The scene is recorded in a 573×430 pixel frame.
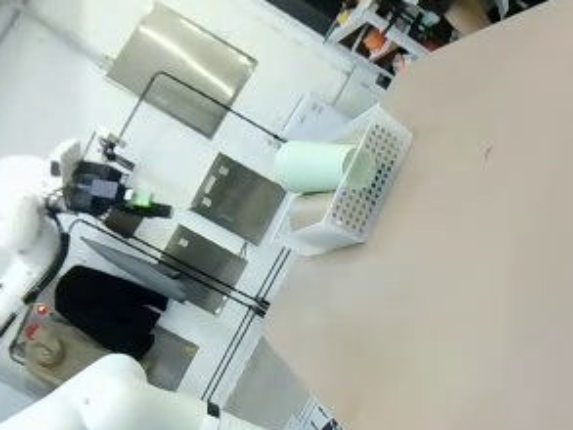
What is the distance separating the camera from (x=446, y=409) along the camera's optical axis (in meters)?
0.60

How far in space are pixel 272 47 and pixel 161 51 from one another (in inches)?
28.54

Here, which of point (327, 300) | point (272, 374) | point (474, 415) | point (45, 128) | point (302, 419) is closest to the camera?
point (474, 415)

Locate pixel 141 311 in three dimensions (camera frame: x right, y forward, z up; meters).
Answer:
(-0.888, 4.251, -0.578)

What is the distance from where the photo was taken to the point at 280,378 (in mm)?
3727

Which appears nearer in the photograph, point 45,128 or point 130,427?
point 130,427

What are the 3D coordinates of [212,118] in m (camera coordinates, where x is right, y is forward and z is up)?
(-0.478, 4.517, 0.621)

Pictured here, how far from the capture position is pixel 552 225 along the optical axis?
0.59 meters

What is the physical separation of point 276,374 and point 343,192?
295.7 cm

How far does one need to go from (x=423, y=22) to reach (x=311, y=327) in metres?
2.59

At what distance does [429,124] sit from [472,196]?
28.0 cm

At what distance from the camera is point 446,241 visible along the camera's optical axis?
2.551 feet

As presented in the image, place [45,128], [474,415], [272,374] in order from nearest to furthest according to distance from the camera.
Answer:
[474,415] < [272,374] < [45,128]

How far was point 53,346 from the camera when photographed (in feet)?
13.57

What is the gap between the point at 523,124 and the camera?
74.8 centimetres

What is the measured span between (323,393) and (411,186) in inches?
12.24

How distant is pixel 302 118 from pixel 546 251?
3.98 m

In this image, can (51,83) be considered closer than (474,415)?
No

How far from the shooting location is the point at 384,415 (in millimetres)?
695

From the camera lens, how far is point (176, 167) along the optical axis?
4471 millimetres

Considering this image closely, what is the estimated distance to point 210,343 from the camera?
14.572 feet

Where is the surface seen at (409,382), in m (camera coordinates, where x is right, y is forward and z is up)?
(0.121, 0.683, -0.165)

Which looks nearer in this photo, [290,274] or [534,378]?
[534,378]
